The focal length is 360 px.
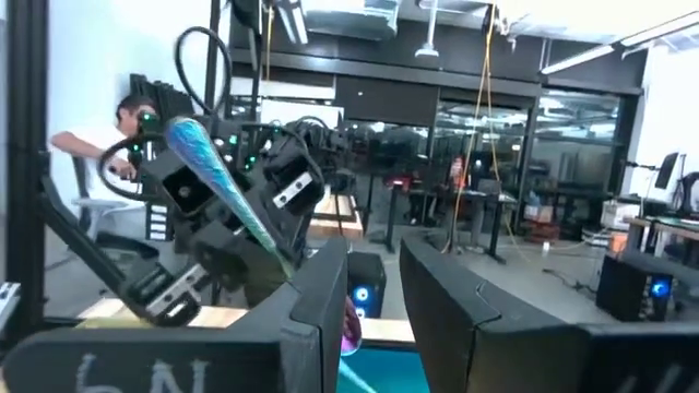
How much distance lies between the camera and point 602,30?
13.430 ft

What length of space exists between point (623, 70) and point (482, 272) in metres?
3.329

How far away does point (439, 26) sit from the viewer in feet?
14.395

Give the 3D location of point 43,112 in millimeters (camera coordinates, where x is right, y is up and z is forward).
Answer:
(-416, 109, 479)

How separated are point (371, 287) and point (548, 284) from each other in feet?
7.997

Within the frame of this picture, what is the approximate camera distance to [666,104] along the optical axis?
4.040 meters

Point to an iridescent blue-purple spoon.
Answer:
(223, 187)

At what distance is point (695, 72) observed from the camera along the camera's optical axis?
3760 millimetres

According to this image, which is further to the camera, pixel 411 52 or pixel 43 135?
pixel 411 52

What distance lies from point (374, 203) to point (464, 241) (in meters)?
1.245

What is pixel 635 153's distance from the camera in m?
4.383

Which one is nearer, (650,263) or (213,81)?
(213,81)

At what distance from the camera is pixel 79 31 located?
2.996 metres

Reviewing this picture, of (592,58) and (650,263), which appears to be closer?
(650,263)

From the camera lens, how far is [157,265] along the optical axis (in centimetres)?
26.5

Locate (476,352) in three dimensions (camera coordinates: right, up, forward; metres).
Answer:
(0.022, -0.028, 0.061)

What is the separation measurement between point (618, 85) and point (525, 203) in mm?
1903

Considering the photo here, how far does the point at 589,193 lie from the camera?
4791mm
